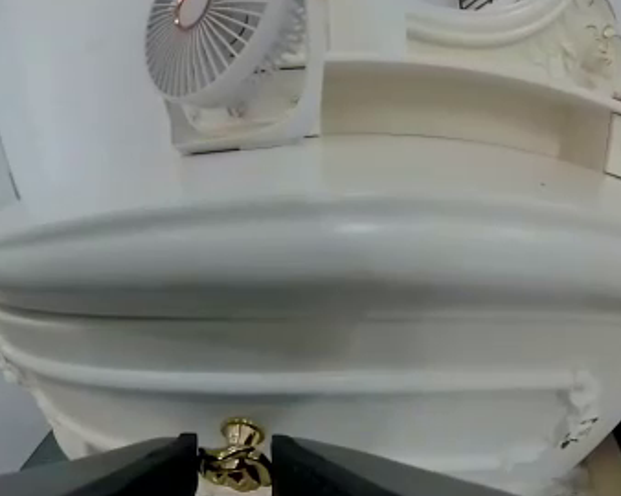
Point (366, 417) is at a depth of 9.9 centimeters.
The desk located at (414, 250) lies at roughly 5.7 centimeters from the camera.
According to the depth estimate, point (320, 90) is 18.7 centimeters from the camera.
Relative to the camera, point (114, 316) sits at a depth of 8.1 centimeters.
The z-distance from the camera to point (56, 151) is 48.2 centimeters.
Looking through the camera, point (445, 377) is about 9.3 centimeters away.
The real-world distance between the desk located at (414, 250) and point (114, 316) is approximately 9.6 centimeters.
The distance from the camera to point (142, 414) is 8.9 centimeters.
